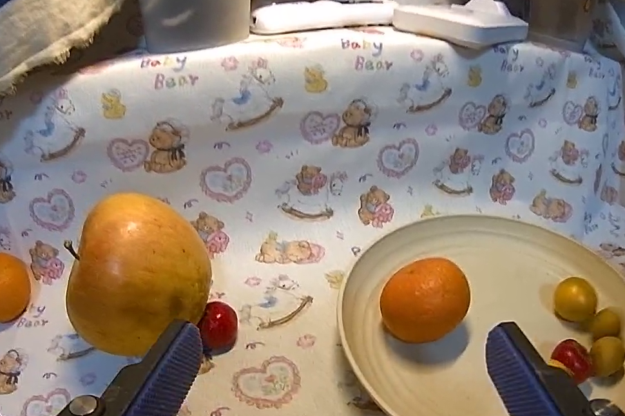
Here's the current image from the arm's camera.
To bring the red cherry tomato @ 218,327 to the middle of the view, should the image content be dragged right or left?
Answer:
right
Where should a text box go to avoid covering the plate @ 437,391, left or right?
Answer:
left
